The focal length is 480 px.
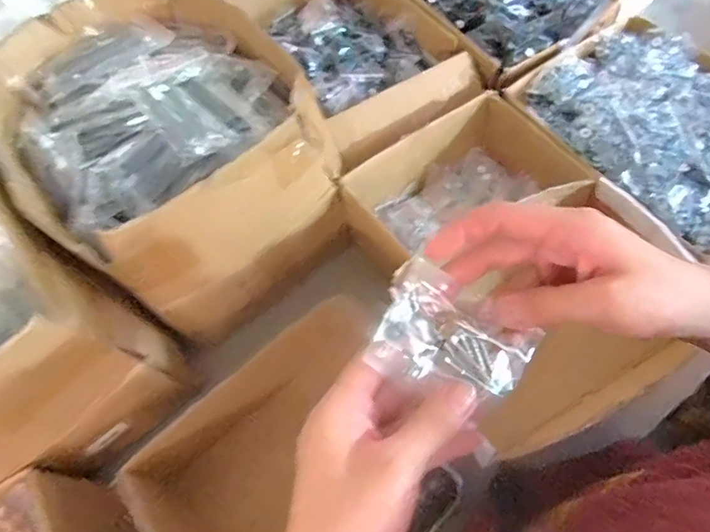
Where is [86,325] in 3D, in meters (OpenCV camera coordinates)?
(-0.216, 0.048, 0.427)

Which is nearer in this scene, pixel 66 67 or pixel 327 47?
pixel 66 67

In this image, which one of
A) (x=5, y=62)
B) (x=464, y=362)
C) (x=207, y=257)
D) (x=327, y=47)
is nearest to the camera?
(x=464, y=362)

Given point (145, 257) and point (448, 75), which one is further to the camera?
point (448, 75)

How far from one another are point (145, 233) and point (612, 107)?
1.685 ft

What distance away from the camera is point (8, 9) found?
0.738m

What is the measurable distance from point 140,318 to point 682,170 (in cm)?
59.6

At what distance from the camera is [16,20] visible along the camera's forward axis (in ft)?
2.445

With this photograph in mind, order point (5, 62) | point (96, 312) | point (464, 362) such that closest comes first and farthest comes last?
point (464, 362) → point (96, 312) → point (5, 62)

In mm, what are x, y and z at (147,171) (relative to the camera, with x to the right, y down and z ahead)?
(-200, -93, 503)

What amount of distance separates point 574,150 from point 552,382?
291mm

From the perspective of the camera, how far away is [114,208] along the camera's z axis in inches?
19.49

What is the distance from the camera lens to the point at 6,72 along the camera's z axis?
0.579m

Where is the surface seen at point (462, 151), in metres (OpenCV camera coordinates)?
(0.146, -0.153, 0.624)

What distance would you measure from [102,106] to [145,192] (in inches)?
4.64

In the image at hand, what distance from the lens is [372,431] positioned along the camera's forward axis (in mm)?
244

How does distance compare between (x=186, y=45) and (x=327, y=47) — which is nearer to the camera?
(x=186, y=45)

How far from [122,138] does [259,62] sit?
0.170 meters

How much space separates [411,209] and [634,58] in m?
0.345

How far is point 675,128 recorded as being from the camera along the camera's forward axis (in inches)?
19.24

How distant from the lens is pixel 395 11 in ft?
2.376

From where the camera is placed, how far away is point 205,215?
0.474 m

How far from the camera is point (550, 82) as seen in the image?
0.580 meters
